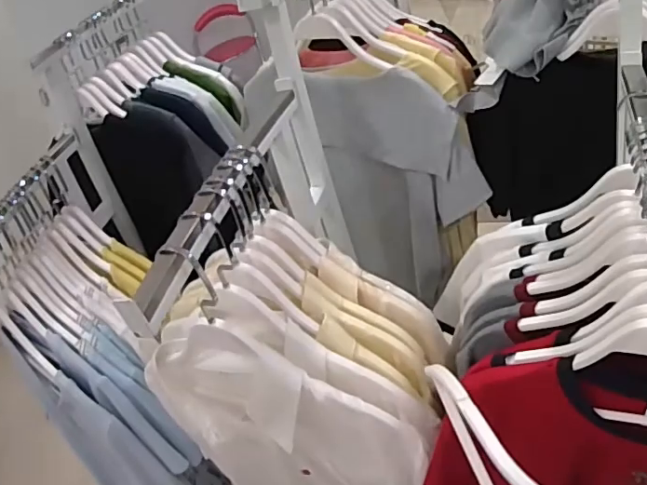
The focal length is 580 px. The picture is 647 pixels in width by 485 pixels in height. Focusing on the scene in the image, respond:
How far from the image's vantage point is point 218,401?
70.7 cm

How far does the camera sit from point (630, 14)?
550 millimetres

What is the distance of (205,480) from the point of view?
3.472ft

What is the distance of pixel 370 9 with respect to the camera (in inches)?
35.71

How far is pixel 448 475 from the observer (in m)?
0.585

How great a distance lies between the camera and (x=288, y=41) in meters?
0.735

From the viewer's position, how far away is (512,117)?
29.49 inches

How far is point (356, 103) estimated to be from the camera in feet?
2.849

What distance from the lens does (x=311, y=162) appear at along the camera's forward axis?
850 mm

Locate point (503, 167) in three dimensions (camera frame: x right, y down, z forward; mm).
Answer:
(258, -110, 804)
